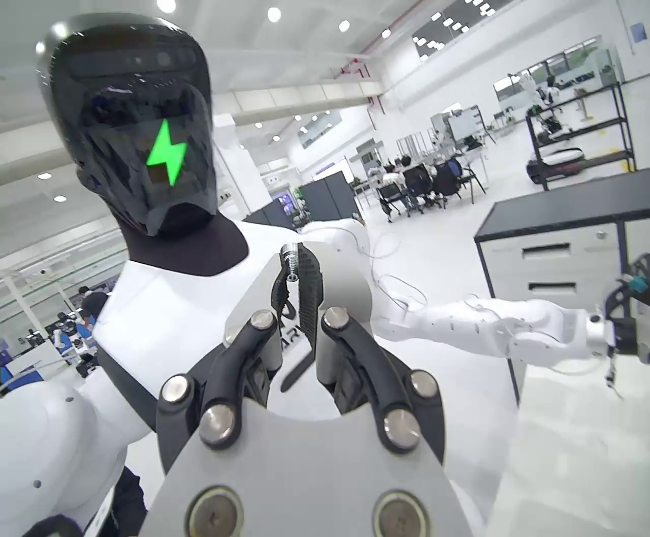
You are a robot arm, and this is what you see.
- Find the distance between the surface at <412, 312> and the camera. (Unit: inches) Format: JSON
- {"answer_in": 21.8}
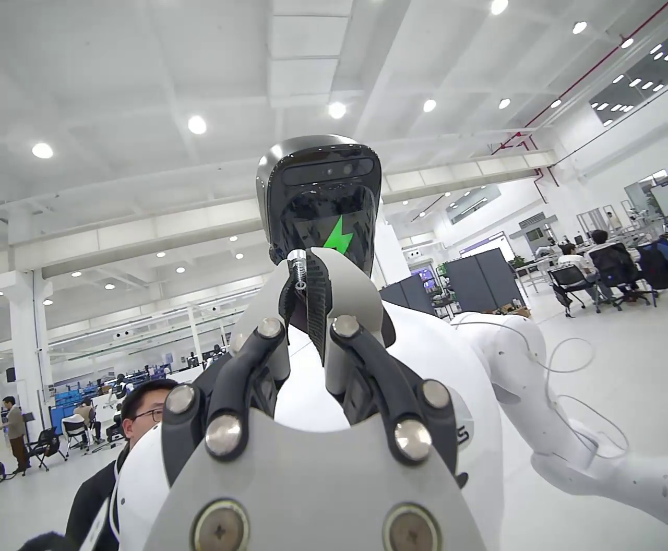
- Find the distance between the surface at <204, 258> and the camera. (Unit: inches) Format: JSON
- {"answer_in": 260.8}
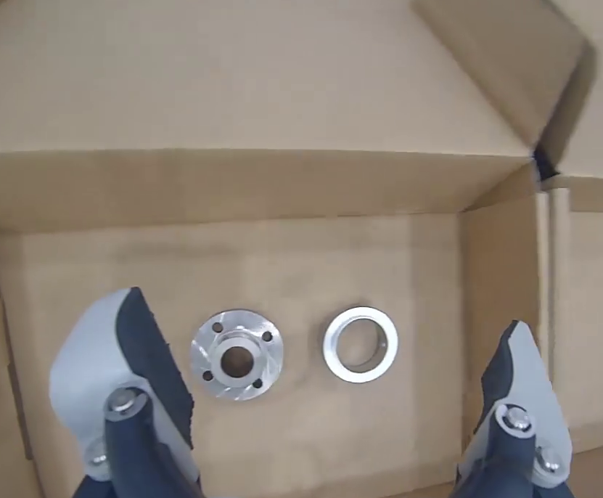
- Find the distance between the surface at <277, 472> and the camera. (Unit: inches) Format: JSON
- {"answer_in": 8.2}
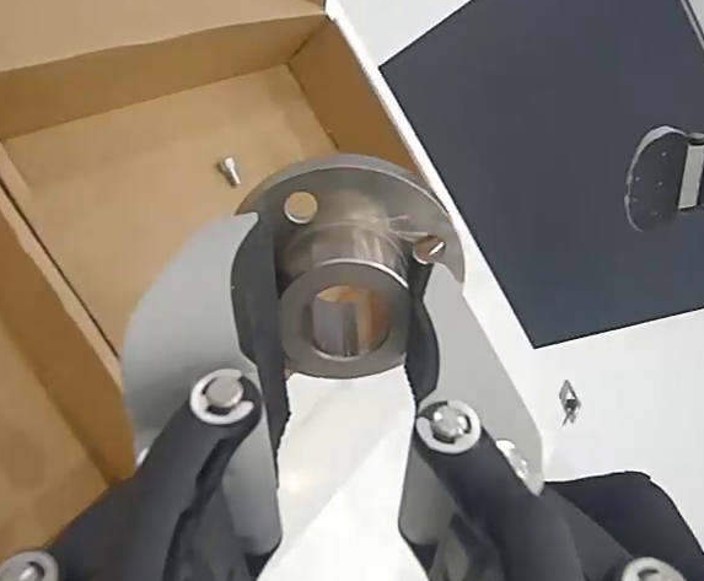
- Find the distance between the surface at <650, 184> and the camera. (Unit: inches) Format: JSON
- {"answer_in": 13.6}
